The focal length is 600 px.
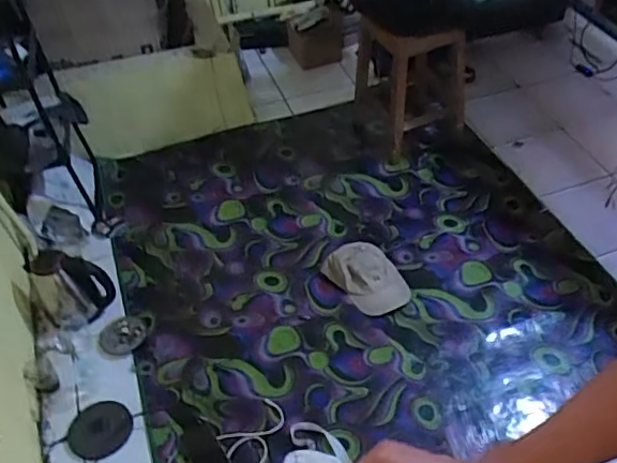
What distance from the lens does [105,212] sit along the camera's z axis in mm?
1942

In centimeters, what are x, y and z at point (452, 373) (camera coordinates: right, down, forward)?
(37.4, 36.7, 150.2)

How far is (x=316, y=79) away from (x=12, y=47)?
1.21 m

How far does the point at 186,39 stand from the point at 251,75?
1.043 ft

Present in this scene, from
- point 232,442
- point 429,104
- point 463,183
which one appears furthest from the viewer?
point 429,104

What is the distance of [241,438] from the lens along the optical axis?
1.43m

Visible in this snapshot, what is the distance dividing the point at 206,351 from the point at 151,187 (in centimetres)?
68.6

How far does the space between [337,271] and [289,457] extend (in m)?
0.56

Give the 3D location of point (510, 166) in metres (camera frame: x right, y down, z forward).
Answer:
(0.713, -0.226, 2.079)

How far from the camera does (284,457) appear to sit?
1.36 metres

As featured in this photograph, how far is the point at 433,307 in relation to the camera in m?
1.66

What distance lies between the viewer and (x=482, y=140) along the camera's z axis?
2184 millimetres

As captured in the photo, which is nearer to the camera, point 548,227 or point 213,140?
point 548,227

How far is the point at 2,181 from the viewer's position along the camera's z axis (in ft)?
5.66

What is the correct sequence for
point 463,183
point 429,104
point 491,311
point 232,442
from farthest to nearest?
point 429,104 > point 463,183 > point 491,311 > point 232,442

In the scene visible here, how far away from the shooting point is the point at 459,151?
84.62 inches

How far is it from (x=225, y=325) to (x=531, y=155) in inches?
48.65

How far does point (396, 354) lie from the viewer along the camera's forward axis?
1553mm

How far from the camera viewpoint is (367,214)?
1.95 meters

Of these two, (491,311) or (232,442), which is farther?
(491,311)

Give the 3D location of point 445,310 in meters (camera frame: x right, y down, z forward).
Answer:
(0.385, 0.221, 1.641)

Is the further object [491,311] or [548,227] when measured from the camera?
[548,227]

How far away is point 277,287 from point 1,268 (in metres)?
0.71
